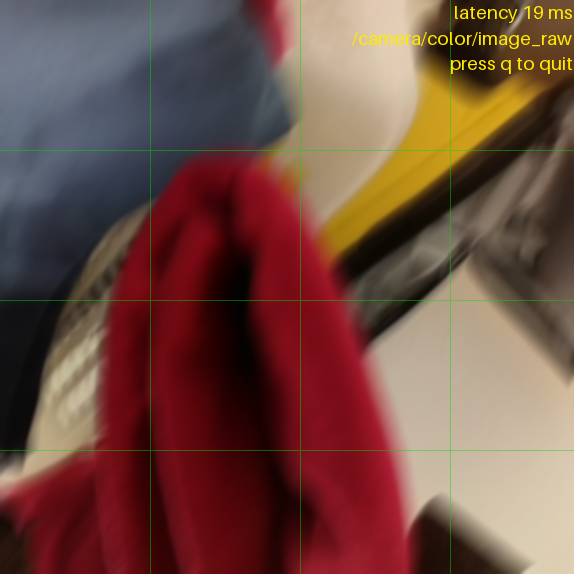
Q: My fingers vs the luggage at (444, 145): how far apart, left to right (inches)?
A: Approximately 5.6 in right.
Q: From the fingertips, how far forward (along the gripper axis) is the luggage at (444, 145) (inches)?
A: Roughly 8.0 in.
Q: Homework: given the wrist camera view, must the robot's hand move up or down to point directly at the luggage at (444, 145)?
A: Needs to go up.
